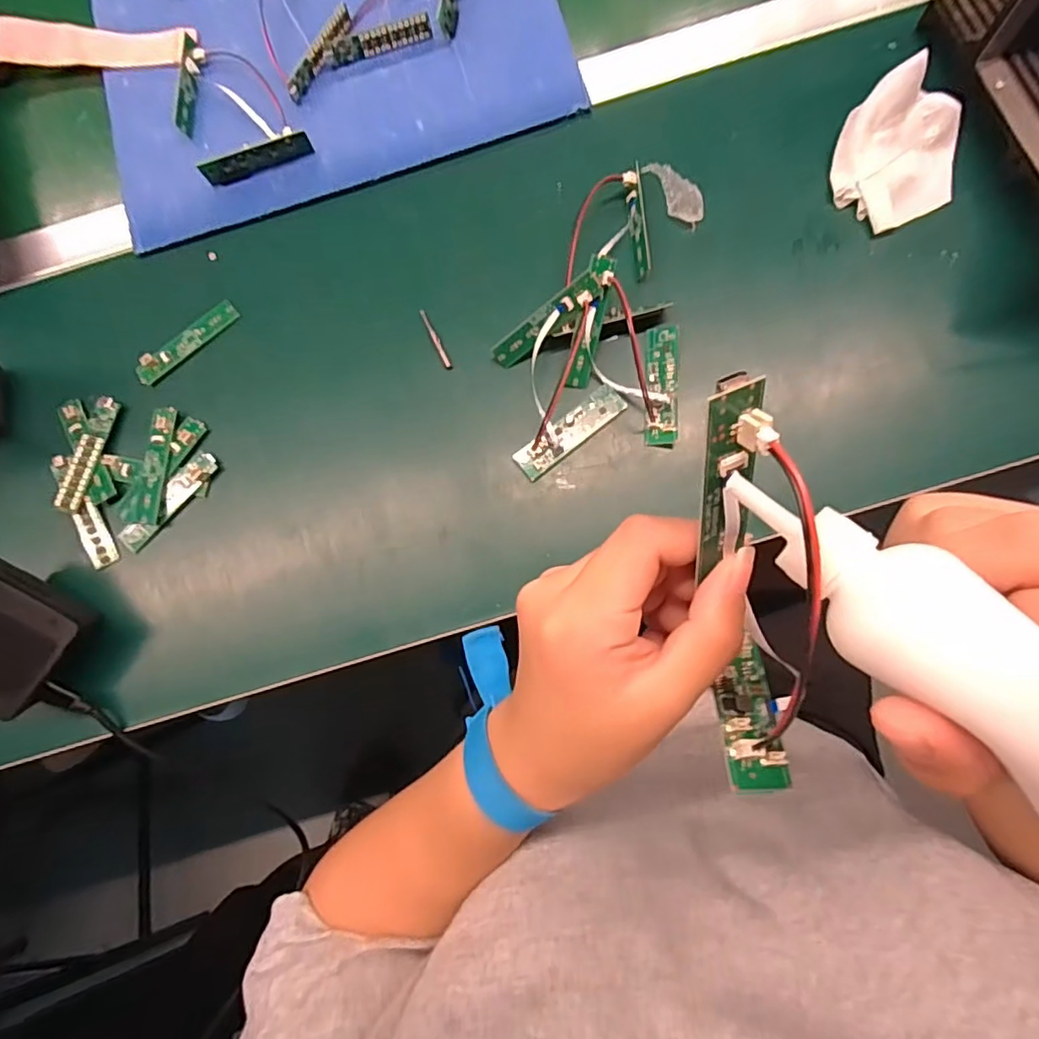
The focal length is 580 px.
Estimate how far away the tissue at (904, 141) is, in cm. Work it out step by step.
Endpoints: (896, 65), (896, 229)
Real size ~ 11.2 cm
Apparent size = 229 - 65 = 164 px
Distance from the camera = focal length * real size / apparent size = 580 * 11.2 / 164 = 39.6 cm
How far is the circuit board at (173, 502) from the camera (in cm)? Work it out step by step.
Endpoints: (122, 546), (216, 459)
Real size ~ 9.0 cm
Apparent size = sqrt((216 - 122)**2 + (546 - 459)**2) = 128 px
Distance from the camera = focal length * real size / apparent size = 580 * 9.0 / 128 = 40.8 cm
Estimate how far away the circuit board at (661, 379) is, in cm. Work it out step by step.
Endpoints: (663, 324), (662, 447)
Real size ~ 8.3 cm
Apparent size = sqrt((663 - 662)**2 + (447 - 324)**2) = 123 px
Distance from the camera = focal length * real size / apparent size = 580 * 8.3 / 123 = 39.1 cm
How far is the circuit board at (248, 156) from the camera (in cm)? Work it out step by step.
Endpoints: (204, 177), (309, 140)
Real size ~ 8.3 cm
Apparent size = sqrt((309 - 204)**2 + (177 - 140)**2) = 111 px
Distance from the camera = focal length * real size / apparent size = 580 * 8.3 / 111 = 43.4 cm
